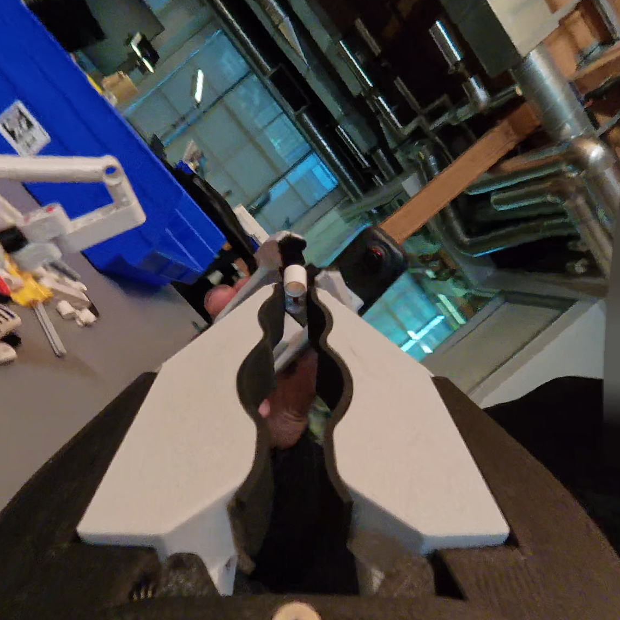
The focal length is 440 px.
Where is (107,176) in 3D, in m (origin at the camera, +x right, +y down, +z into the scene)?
(-0.068, -0.044, 0.148)

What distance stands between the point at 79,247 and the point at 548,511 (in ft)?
0.520

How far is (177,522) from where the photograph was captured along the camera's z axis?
0.063 metres

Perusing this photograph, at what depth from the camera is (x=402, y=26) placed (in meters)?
3.933

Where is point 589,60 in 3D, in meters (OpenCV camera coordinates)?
(1.782, -1.576, 2.927)

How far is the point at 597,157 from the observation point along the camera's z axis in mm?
2332

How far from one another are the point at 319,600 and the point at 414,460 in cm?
3.0

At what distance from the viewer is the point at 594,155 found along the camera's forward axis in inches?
91.94

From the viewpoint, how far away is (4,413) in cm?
16.2

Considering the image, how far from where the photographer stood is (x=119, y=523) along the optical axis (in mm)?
63

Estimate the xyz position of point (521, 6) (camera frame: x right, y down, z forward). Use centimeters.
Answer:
(110.2, -157.4, 240.5)

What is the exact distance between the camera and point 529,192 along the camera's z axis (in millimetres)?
2897

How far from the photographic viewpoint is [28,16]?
1.214ft

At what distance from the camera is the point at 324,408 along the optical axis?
4.135 metres
